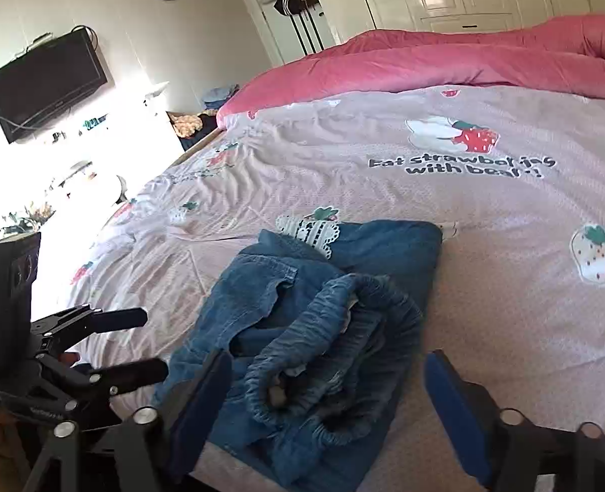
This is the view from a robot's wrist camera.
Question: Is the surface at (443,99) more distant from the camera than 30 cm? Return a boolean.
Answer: true

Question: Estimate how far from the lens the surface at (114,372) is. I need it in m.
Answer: 0.148

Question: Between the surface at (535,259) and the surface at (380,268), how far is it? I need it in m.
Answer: 0.128

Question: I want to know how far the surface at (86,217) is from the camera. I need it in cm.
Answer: 128.7

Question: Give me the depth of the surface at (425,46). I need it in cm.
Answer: 63.0

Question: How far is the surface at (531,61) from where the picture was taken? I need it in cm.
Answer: 47.4

